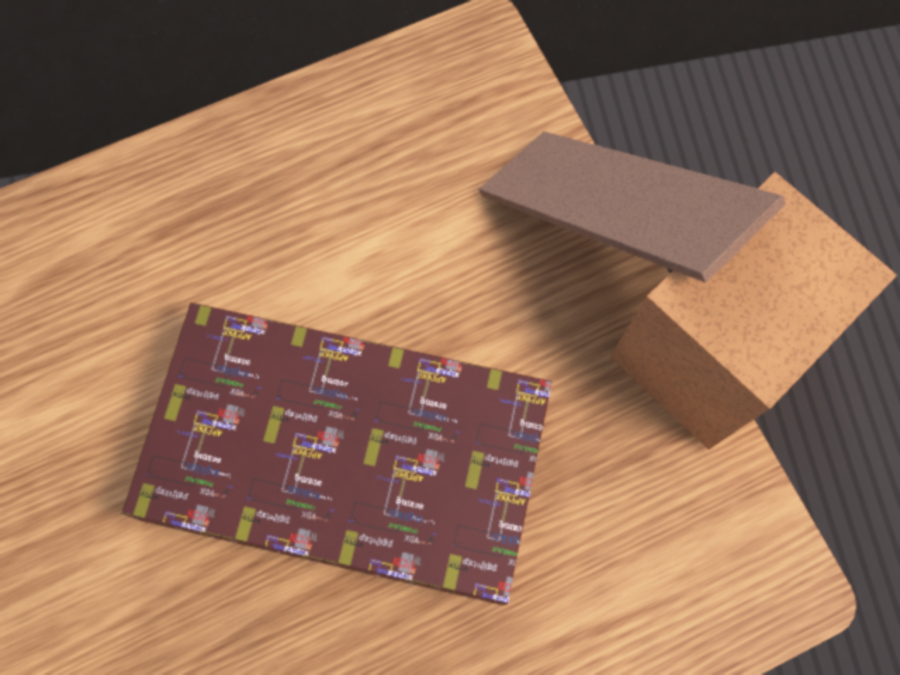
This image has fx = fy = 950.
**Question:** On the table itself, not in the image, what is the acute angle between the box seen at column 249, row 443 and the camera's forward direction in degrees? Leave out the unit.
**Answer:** 79

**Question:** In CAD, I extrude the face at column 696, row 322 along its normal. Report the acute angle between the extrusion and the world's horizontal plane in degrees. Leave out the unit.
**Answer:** 90

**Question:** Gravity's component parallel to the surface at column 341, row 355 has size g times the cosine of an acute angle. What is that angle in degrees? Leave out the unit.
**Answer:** 90

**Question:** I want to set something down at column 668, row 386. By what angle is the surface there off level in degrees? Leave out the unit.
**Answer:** 90

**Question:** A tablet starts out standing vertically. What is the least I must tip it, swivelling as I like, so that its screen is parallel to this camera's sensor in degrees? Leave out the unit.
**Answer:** 73

